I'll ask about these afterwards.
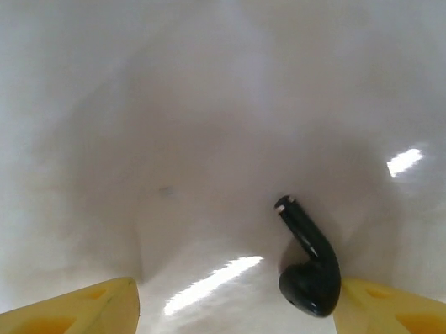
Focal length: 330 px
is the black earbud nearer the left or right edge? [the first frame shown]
right

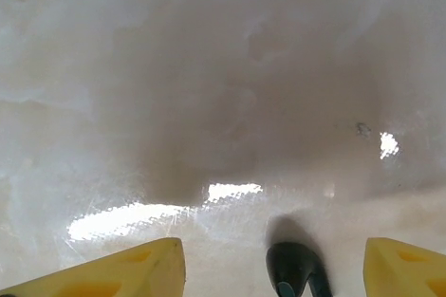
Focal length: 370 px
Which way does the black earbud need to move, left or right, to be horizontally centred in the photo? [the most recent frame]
left

